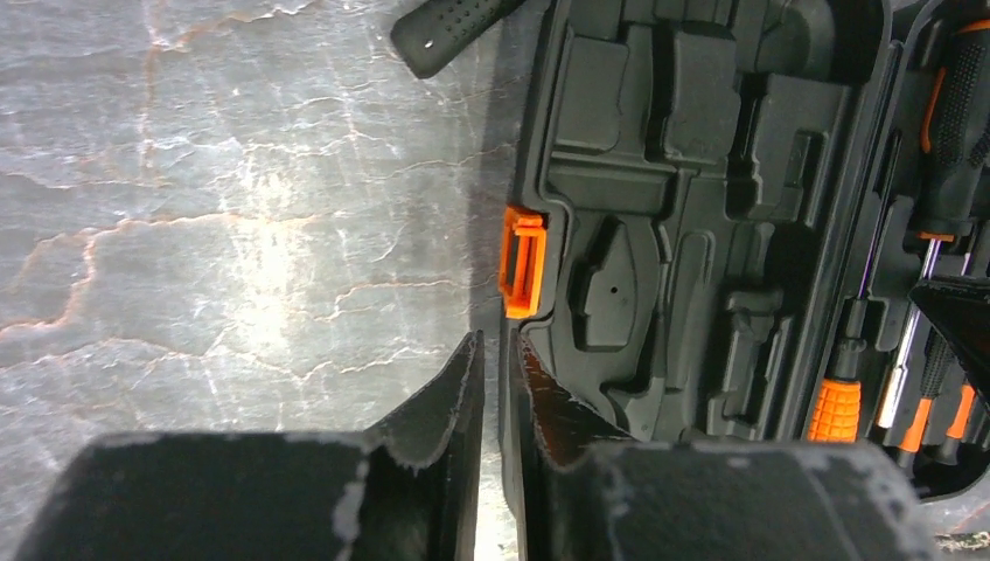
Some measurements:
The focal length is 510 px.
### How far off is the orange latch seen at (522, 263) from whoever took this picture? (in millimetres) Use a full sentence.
Seen from the camera, the orange latch seen at (522, 263) lies at a depth of 183 millimetres.

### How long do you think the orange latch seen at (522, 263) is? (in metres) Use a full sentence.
Based on the photo, the length of the orange latch seen at (522, 263) is estimated at 0.04 metres.

